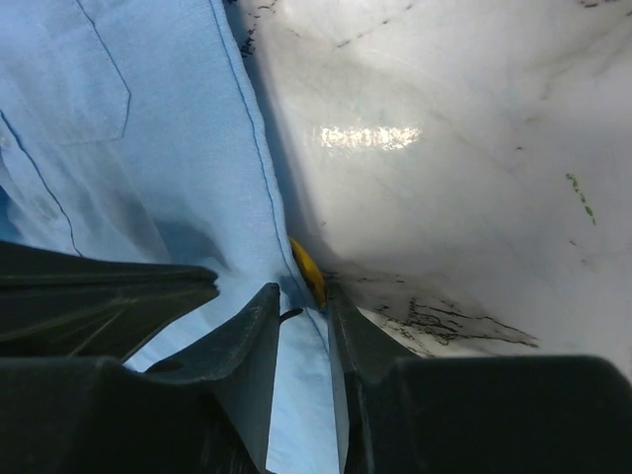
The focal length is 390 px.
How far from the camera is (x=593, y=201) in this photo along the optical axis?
8.3cm

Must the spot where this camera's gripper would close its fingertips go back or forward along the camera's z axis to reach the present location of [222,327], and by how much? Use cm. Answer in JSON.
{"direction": "back", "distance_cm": 5.1}

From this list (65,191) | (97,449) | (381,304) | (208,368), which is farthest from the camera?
(65,191)

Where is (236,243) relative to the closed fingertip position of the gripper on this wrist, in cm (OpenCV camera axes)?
(-2.8, -1.8, 1.1)

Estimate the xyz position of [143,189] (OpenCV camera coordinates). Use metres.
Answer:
(-0.081, -0.023, 0.179)

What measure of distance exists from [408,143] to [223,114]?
0.06 m

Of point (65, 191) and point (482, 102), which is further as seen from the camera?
point (65, 191)

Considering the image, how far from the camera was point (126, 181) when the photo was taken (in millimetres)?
184

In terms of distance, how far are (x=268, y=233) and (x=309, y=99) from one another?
0.178 feet

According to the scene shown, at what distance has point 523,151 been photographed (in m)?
0.09

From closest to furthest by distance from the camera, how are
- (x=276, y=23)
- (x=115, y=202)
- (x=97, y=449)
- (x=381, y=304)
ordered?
(x=97, y=449)
(x=276, y=23)
(x=381, y=304)
(x=115, y=202)

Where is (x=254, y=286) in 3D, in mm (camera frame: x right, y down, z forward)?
(-29, 21, 172)

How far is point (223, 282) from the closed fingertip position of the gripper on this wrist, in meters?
0.06

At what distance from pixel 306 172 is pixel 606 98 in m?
0.08

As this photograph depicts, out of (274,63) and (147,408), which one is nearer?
(147,408)

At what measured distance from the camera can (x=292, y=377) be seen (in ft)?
0.65

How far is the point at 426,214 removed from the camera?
0.357 ft

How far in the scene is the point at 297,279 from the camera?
0.489 ft

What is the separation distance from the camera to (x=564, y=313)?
10.2 cm

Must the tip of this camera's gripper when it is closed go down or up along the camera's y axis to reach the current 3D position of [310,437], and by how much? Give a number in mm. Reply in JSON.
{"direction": "down", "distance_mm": 97}

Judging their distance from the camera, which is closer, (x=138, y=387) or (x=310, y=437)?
(x=138, y=387)

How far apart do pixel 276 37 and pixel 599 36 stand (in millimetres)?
74

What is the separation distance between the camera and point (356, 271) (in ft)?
0.45

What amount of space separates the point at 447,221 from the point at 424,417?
0.08m

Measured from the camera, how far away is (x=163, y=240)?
19.7 centimetres

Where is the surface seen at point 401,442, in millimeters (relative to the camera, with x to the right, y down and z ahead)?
(8, 21, 39)

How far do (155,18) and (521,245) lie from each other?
126 mm
